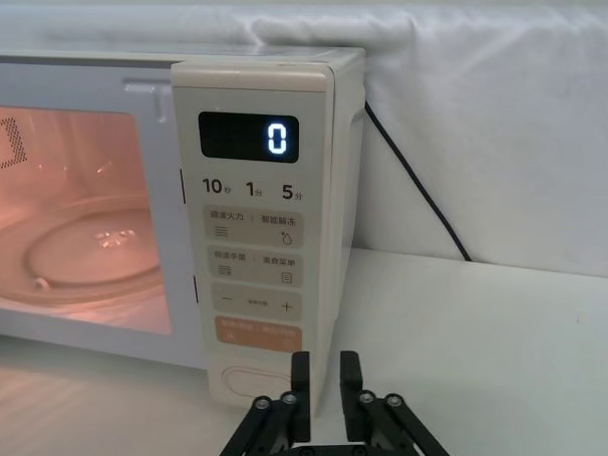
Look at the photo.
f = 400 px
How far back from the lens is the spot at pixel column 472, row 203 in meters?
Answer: 0.487 m
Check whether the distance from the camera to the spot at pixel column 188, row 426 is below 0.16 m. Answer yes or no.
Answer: no
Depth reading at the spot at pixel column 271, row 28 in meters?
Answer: 0.443 m
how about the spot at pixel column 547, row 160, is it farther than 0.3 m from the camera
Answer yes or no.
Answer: yes
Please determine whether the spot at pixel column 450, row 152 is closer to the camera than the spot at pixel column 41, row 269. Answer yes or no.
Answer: no
